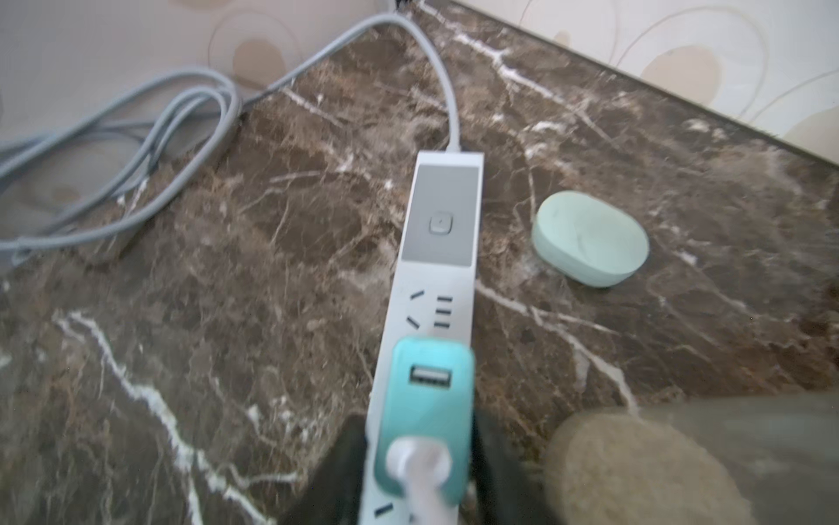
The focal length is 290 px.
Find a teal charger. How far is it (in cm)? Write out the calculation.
Pixel: (429, 396)
Edge pixels: (383, 412), (472, 426)
Size in the image = sqrt((472 - 383)**2 + (426 - 412)**2) = 90 px
True size ~ 2.7 cm
Depth = focal length * true size / size in the image = 290 * 2.7 / 90 = 8.7 cm
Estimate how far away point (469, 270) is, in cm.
15.4
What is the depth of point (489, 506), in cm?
7.2
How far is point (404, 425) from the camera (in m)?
0.087
